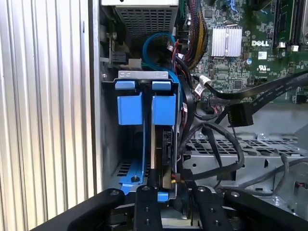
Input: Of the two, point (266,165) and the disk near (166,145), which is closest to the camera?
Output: It's the disk near (166,145).
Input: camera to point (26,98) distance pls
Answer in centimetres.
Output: 32.2 cm from the camera.
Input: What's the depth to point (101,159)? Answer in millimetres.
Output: Maybe 168 mm.
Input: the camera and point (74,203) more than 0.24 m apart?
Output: Yes.
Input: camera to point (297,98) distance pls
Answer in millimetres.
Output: 298 mm, roughly.
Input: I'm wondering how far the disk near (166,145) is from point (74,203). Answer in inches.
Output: About 10.4 in, straight-line.
